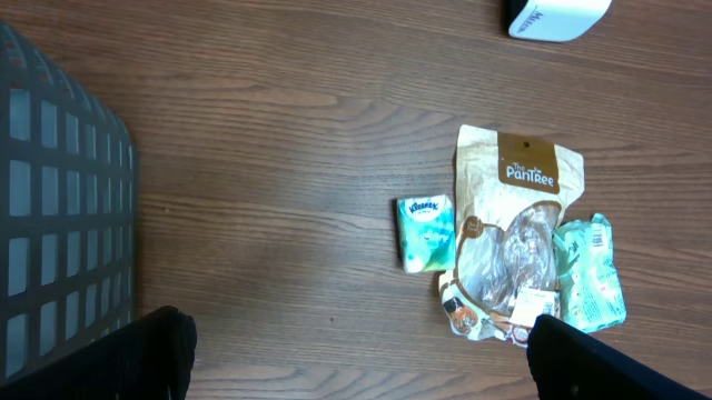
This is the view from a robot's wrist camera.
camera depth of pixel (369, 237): 38.3 centimetres
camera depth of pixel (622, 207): 42.9 centimetres
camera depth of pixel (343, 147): 38.2 centimetres
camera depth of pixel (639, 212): 43.2 centimetres
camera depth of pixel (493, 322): 37.1 centimetres
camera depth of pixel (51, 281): 18.5 centimetres
